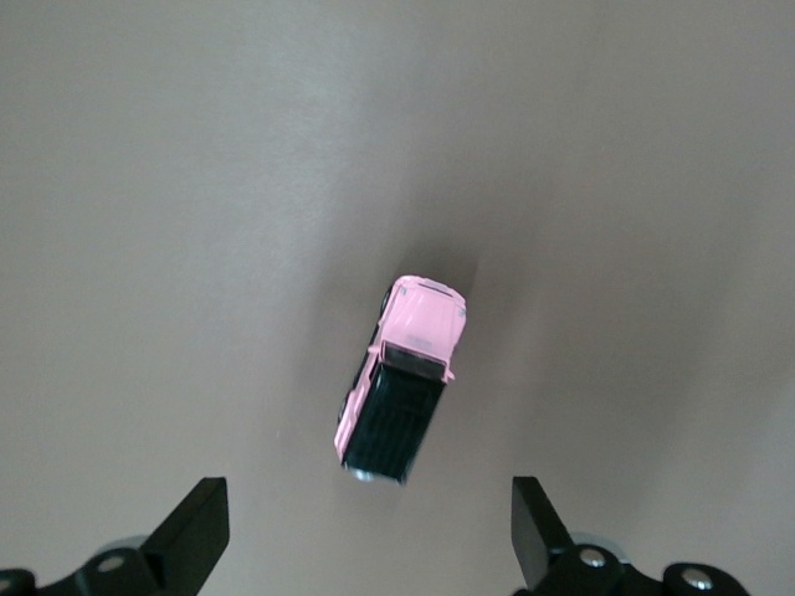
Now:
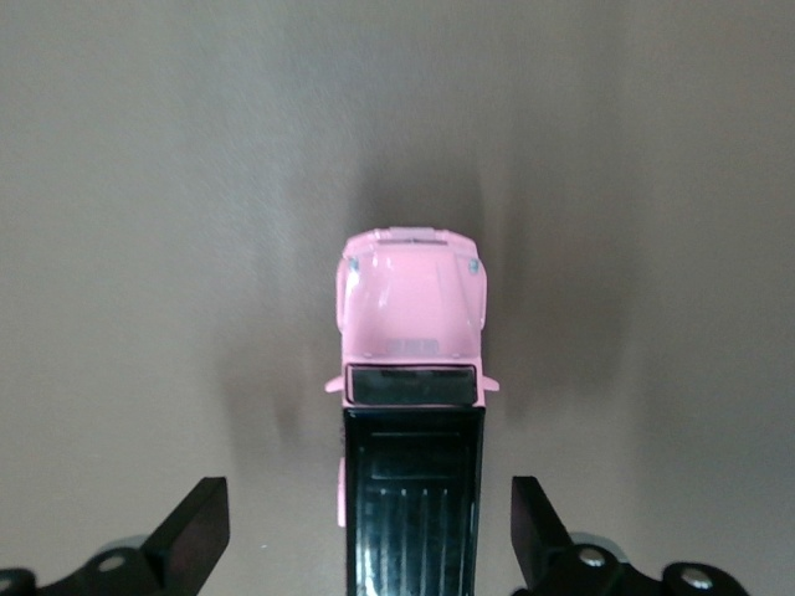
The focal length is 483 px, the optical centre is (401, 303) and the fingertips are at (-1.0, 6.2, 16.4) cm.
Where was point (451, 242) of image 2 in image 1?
[454, 296]
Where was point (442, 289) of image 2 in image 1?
[442, 320]
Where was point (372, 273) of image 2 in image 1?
[410, 299]
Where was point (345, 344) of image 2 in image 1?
[385, 331]
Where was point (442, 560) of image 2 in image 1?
[397, 454]
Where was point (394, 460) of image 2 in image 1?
[393, 395]
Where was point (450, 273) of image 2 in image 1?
[449, 313]
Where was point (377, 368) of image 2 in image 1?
[397, 347]
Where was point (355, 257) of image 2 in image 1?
[405, 287]
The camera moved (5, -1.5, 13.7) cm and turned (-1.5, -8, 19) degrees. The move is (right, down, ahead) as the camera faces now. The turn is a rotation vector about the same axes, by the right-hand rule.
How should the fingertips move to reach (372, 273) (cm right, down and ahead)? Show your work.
Same point in image 1: (410, 299)
Lens distortion: small
Corrected for the turn = (410, 299) rotated by (1.5, 8, -19) degrees = (473, 272)
Disparity in x = 473 − 372 = 101 px
Pixels from centre = 473 − 401 = 72 px
Depth = (focal length × move right − pixels from centre × move ahead) ÷ disparity = (483 × 5 − 72 × 13.7) ÷ 101 = (2415 − 986.4) ÷ 101 = 1428.6 ÷ 101 = 14.1 cm
Right of the camera = (x − centre x) × depth ÷ focal length = (372 − 401) × 14.1 ÷ 483 = -0.8 cm
Down from the camera = (y − centre y) × depth ÷ focal length = (273 − 303) × 14.1 ÷ 483 = -0.9 cm
From the fingertips = (right, down, depth) − fingertips = (-0.8, -0.9, 14.1) − (-1.0, 6.2, 16.4) = (0.2, -7.1, -2.3) cm
Is that point where the fingertips would close? no
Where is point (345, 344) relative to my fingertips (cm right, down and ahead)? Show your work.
Same point in image 1: (385, 331)
Lens distortion: small
Corrected for the turn = (385, 331) rotated by (1.5, 8, -19) degrees = (459, 311)
Disparity in x = 459 − 345 = 114 px
Pixels from centre = 459 − 401 = 58 px
Depth = (focal length × move right − pixels from centre × move ahead) ÷ disparity = (483 × 5 − 58 × 13.7) ÷ 114 = (2415 − 794.6) ÷ 114 = 1620.4 ÷ 114 = 14.2 cm
Right of the camera = (x − centre x) × depth ÷ focal length = (345 − 401) × 14.2 ÷ 483 = -1.6 cm
Down from the camera = (y − centre y) × depth ÷ focal length = (344 − 303) × 14.2 ÷ 483 = 1.2 cm
From the fingertips = (right, down, depth) − fingertips = (-1.6, 1.2, 14.2) − (-1.0, 6.2, 16.4) = (-0.6, -5.0, -2.2) cm
Is that point where the fingertips would close? no
